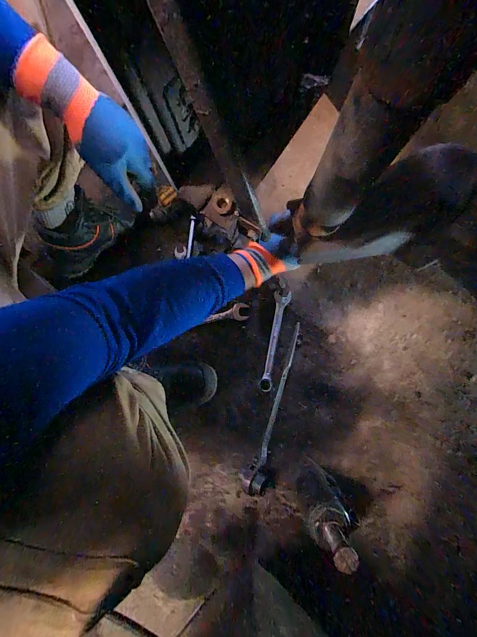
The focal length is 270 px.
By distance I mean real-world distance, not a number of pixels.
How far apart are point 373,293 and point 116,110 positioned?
595mm

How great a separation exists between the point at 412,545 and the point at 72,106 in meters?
0.897

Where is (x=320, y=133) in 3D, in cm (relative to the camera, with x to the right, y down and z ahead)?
(20.8, -47.0, 69.9)

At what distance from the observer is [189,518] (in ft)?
1.907

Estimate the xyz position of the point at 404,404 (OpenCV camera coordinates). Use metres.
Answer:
(0.374, 0.194, 0.619)

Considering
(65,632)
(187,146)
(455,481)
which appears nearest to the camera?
(65,632)

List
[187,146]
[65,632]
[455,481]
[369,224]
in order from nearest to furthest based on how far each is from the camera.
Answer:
[65,632] → [187,146] → [369,224] → [455,481]

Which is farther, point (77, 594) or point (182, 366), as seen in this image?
point (182, 366)

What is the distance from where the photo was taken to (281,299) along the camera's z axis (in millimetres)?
647

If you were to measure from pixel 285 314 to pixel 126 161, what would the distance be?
0.436 m

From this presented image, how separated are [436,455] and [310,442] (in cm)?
27.1

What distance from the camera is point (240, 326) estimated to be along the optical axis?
65.1cm

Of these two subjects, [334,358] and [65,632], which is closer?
[65,632]

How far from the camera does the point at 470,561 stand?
20.00 inches

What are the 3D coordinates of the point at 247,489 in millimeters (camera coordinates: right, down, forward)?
(19, 352, 567)

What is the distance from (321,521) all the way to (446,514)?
321mm

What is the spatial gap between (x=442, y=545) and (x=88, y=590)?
2.200 ft

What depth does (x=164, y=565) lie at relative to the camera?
570 millimetres

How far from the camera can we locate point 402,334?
2.078ft

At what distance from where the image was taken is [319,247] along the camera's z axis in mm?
397

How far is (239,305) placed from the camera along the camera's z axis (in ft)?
2.143

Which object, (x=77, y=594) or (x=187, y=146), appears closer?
(x=77, y=594)

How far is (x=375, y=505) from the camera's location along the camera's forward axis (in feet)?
1.887
